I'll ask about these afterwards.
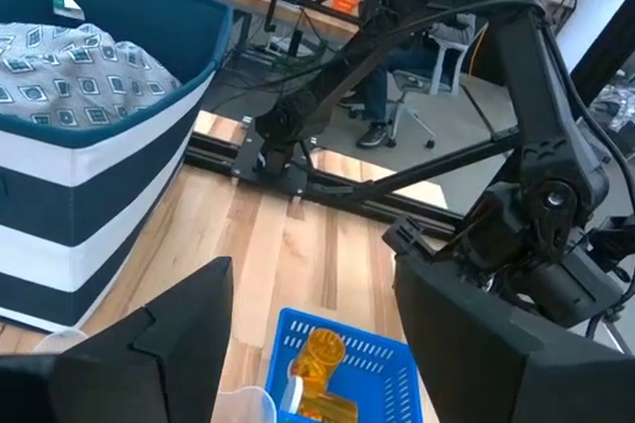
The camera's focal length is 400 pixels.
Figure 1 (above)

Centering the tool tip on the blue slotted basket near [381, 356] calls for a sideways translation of 98mm right.
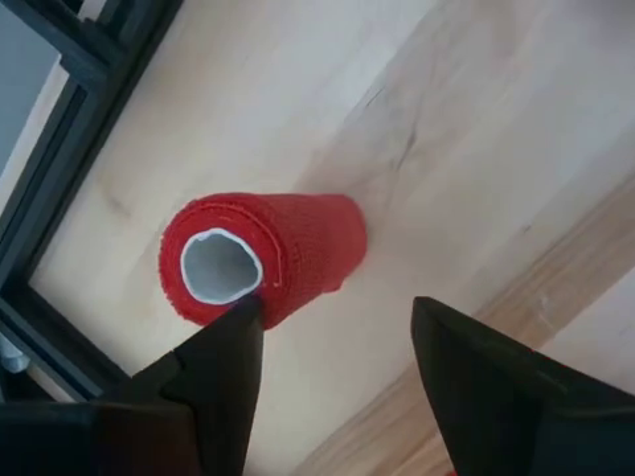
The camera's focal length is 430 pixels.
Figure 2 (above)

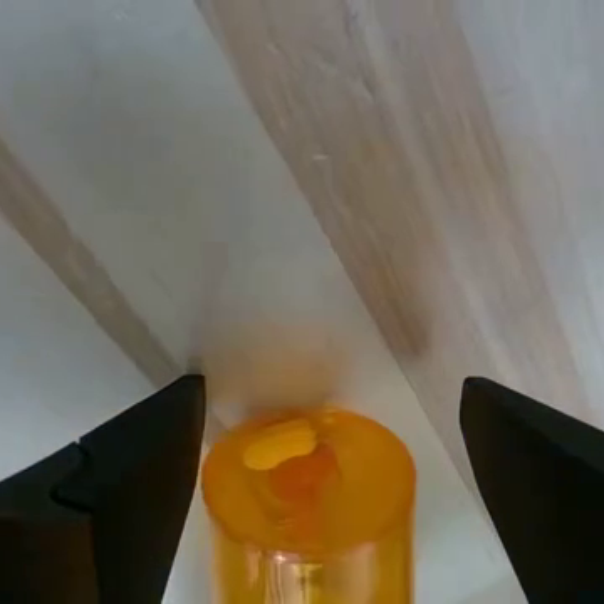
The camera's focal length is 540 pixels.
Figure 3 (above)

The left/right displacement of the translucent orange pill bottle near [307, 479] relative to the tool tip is 6mm left.
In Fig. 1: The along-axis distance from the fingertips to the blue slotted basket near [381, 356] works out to 265mm.
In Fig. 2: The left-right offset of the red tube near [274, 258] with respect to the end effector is 18mm left.
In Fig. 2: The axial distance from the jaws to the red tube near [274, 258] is 10mm.
